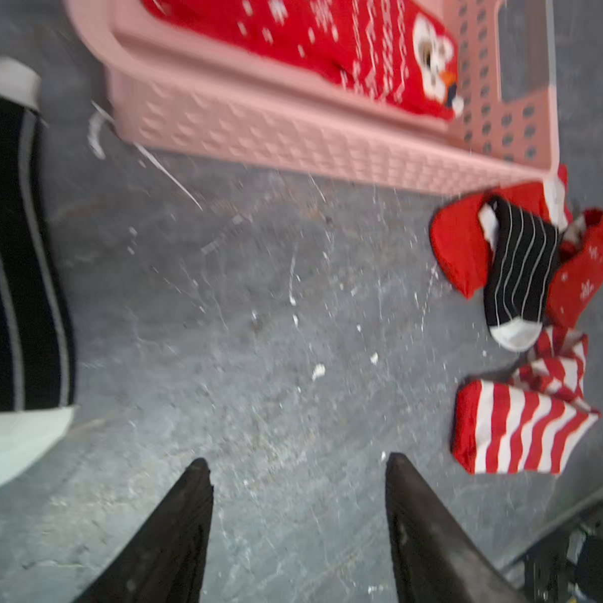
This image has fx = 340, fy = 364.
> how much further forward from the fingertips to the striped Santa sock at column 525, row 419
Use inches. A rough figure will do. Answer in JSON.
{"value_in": 7}
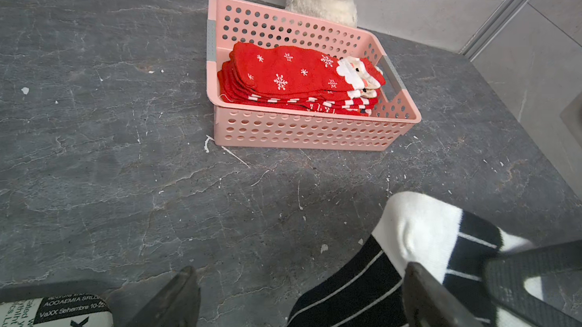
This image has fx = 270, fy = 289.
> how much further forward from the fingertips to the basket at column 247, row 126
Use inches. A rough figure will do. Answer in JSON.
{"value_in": 9}
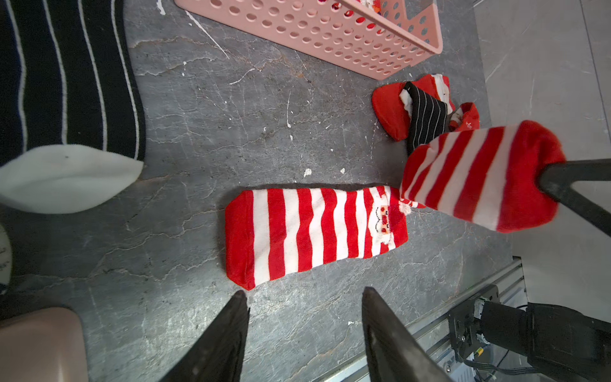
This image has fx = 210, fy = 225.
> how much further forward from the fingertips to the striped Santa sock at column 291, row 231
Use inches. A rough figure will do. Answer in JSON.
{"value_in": 4}
